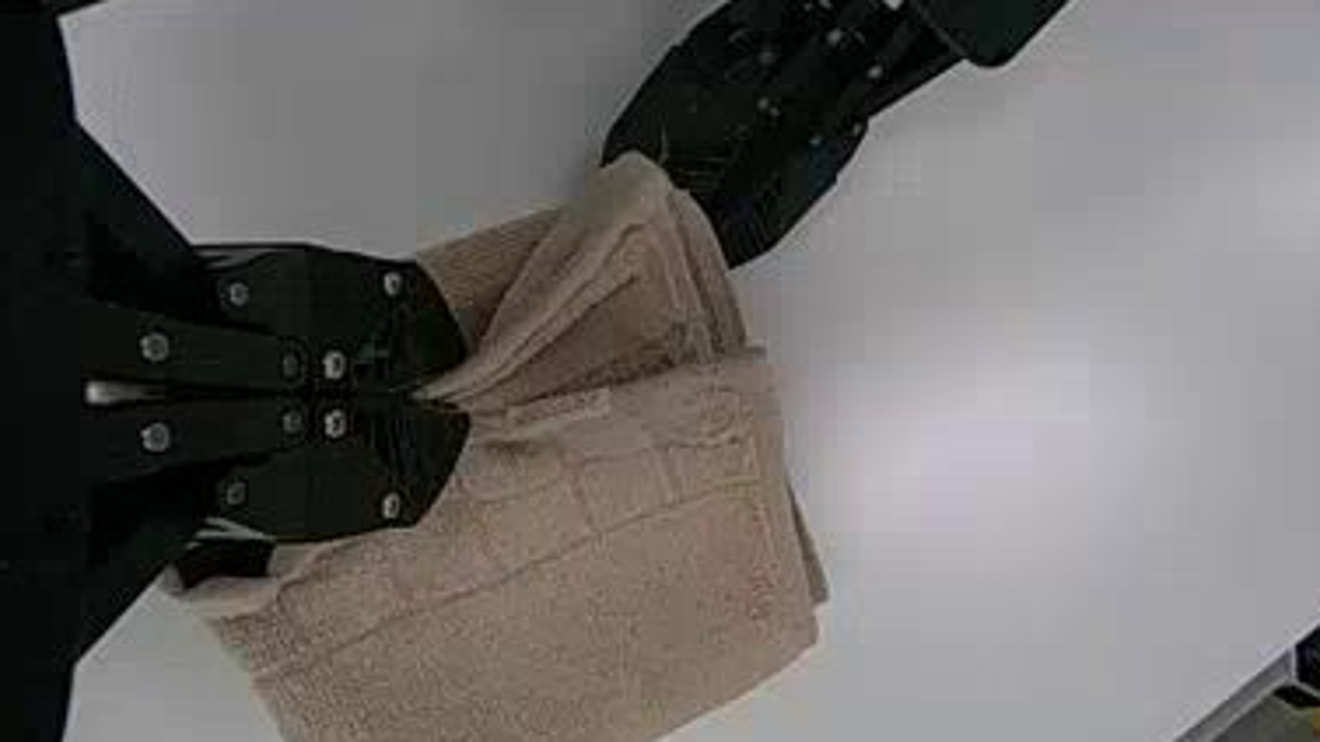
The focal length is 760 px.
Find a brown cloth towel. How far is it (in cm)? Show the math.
Position in the image: (477, 649)
Opposite edges: (239, 660), (768, 373)
Span in the image = √((768 - 239)² + (660 - 373)²) = 602 px
Real span ≈ 19.5 cm
Distance = focal length · real span / span in the image = 760 · 19.5 / 602 = 24.6 cm
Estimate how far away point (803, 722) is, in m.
0.382
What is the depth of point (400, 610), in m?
0.251
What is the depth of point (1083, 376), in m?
0.389
